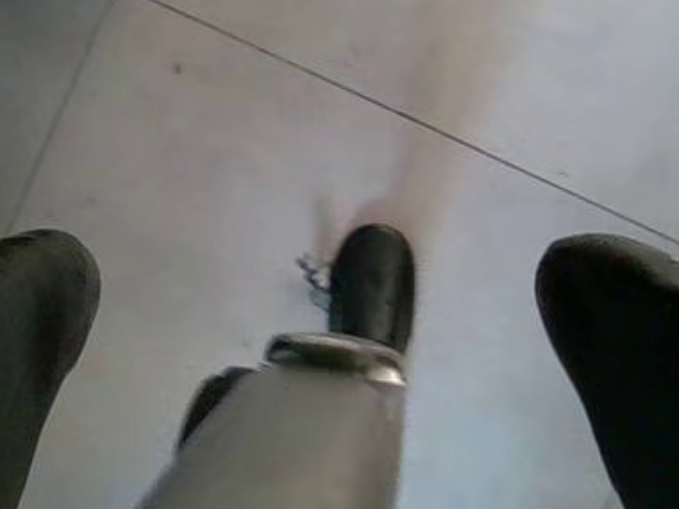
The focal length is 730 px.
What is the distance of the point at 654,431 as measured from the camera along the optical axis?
0.083 metres

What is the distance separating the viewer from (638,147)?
62.1 centimetres

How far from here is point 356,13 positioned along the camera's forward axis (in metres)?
0.615

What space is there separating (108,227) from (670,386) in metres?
0.604

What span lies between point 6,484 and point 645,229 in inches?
24.26

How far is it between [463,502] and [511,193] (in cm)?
27.3

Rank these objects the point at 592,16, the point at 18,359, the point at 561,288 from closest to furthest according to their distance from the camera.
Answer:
the point at 18,359, the point at 561,288, the point at 592,16

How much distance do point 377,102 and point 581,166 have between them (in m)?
0.179

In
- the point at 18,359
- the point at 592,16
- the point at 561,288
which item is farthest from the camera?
the point at 592,16

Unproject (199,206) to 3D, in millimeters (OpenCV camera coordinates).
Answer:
(-123, -42, 624)

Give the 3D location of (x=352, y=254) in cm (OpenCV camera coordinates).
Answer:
(0.9, -0.1, 60.4)

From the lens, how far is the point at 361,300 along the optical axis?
0.583m

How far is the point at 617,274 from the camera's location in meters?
0.090

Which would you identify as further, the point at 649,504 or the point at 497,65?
the point at 497,65

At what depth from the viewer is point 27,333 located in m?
0.080

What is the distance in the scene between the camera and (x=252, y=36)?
0.620 meters

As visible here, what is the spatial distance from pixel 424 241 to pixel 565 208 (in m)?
0.117

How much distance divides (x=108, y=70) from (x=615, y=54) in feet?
1.438

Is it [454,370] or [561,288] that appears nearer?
[561,288]

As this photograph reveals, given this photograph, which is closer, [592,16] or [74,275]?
[74,275]

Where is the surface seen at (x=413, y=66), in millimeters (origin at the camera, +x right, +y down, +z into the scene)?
(63, -163, 624)

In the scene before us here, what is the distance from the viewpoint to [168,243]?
2.075ft

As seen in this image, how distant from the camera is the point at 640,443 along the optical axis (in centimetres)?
8.6
